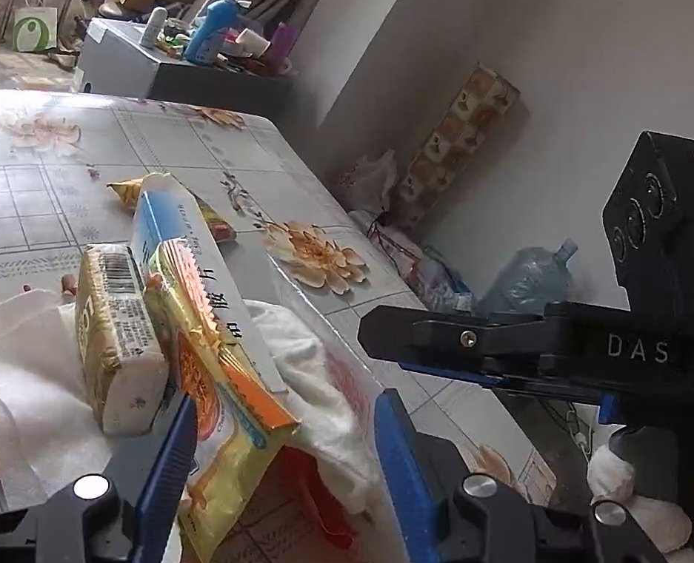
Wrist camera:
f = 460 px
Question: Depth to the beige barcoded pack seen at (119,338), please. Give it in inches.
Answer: 6.3 inches.

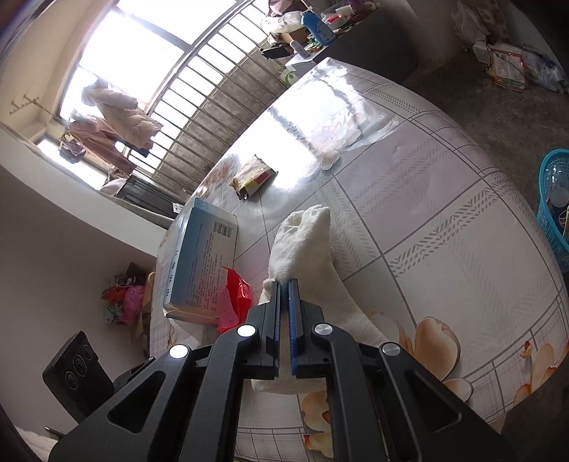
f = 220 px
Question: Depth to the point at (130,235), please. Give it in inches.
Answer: 46.9 inches.

